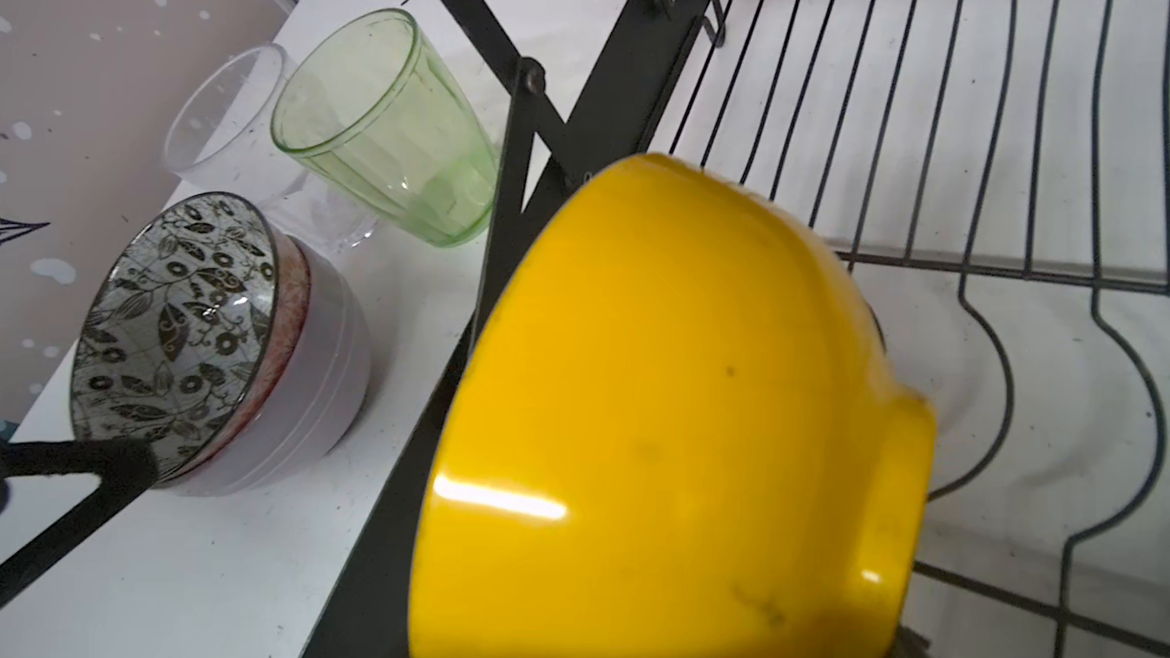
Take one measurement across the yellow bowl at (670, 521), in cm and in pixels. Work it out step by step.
True size ≈ 6.5 cm
Edges: (447, 422), (914, 546)
Size in pixels = √((914 - 447)² + (546 - 422)²) = 483 px
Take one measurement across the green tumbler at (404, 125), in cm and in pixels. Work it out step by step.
True size ≈ 7.1 cm
Edges: (356, 198), (445, 64)
Size in pixels = √((445 - 356)² + (198 - 64)²) = 161 px
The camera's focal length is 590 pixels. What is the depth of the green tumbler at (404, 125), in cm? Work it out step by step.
Distance from the camera = focal length × true size / size in pixels = 590 × 7.1 / 161 = 26.0 cm
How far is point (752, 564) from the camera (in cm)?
7.3
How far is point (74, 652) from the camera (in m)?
0.300
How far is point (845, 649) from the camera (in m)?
0.082
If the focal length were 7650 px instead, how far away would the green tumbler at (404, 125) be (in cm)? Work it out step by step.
Distance from the camera = focal length × true size / size in pixels = 7650 × 7.1 / 161 = 337.4 cm
